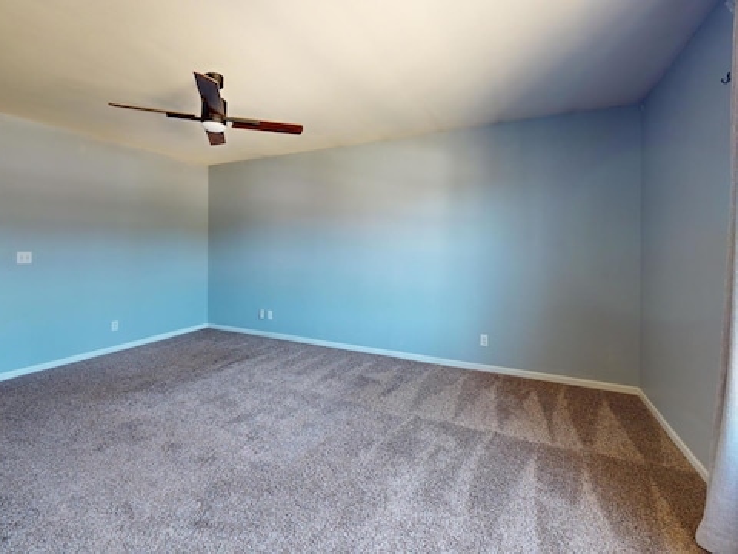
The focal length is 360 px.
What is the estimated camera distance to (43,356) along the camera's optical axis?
11.7 feet

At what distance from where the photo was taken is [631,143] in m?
3.26

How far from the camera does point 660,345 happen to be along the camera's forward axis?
279 cm

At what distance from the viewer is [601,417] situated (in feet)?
9.19

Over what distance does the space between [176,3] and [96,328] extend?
374cm

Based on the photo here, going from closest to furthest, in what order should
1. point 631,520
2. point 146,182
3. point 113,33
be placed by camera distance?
point 631,520 → point 113,33 → point 146,182

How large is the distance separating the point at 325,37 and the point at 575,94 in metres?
2.13

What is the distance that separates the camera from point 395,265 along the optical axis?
4.23 metres

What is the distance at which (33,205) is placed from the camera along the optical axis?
11.3ft

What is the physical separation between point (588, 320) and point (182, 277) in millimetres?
5097

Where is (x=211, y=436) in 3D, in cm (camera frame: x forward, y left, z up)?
(236, 107, -107)

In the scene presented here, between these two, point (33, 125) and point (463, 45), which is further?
point (33, 125)

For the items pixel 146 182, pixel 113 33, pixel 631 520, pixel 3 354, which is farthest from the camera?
pixel 146 182

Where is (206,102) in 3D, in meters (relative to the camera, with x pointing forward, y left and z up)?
(2.34, 1.09, 1.16)

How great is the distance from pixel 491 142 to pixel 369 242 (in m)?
1.68

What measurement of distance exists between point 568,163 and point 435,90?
150cm

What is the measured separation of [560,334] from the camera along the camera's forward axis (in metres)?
3.55

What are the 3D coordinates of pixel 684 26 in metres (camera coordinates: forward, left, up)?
(2.17, -1.81, 1.44)

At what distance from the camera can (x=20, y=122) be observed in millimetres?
3295

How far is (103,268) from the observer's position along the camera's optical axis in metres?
4.12

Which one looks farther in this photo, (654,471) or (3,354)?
(3,354)

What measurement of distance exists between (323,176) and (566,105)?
2697 mm

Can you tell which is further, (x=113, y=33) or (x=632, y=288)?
(x=632, y=288)
